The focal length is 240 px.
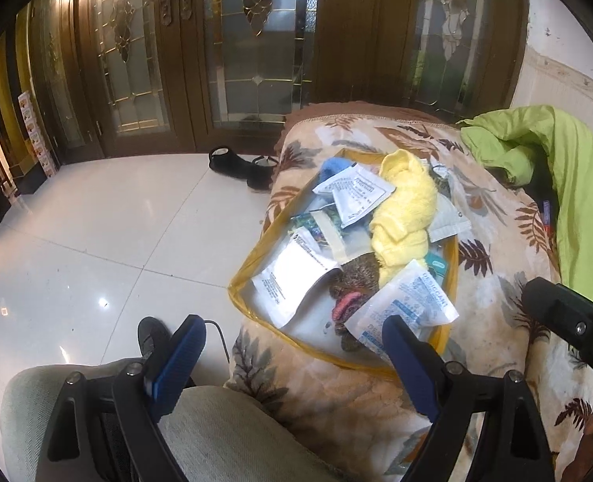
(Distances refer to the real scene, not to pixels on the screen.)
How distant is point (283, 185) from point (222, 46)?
0.982 meters

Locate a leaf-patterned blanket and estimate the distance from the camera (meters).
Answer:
(492,339), 0.199 meters

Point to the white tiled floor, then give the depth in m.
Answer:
(98, 240), 0.802 m

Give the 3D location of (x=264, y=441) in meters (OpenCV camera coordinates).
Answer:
(-0.019, 0.118, 0.106)

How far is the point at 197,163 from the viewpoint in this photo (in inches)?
45.92

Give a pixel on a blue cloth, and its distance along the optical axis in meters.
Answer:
[334, 167], 0.297 meters

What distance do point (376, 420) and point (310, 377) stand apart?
0.074 metres

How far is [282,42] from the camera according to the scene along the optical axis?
796 millimetres

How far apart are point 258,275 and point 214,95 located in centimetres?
115.9

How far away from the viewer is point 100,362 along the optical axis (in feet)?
1.616

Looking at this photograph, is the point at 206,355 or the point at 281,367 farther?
the point at 206,355

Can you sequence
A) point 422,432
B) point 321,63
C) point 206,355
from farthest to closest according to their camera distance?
1. point 321,63
2. point 206,355
3. point 422,432

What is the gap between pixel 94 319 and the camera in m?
0.579

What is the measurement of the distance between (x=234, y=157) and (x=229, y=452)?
3.529 ft

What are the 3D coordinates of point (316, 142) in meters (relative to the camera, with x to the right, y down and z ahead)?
(0.040, -0.193, 0.448)

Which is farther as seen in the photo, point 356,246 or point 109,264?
point 109,264

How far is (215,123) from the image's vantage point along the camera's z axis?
44.73 inches

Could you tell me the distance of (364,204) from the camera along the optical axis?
237 millimetres

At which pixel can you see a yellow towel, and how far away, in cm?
(406, 205), 21.0 cm

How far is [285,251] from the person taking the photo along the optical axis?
231 millimetres

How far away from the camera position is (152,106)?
1.054 m

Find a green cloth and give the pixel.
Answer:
(552, 161)
